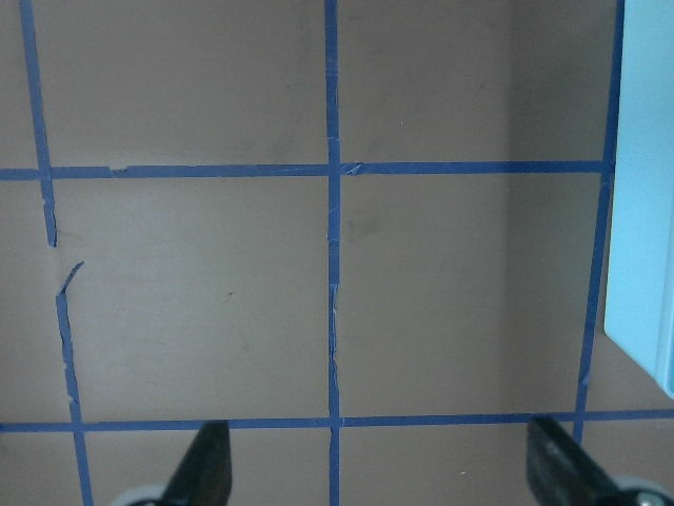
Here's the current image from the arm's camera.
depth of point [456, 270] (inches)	17.6
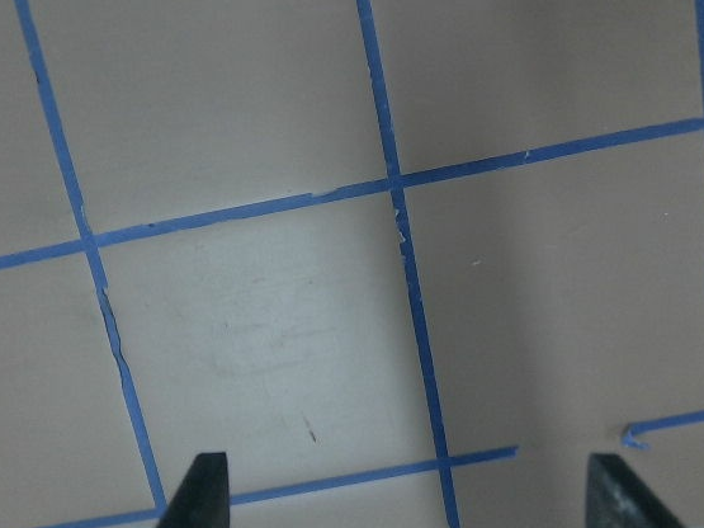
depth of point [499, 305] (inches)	18.5
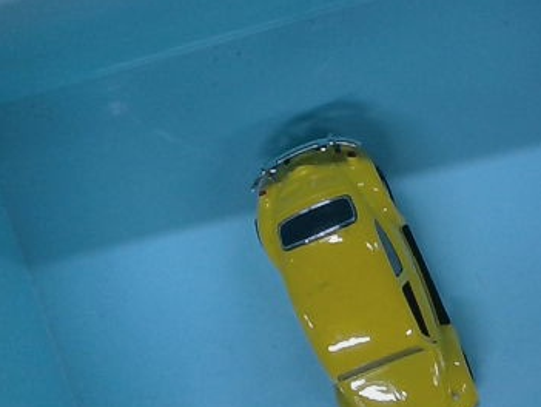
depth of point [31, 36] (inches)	7.7
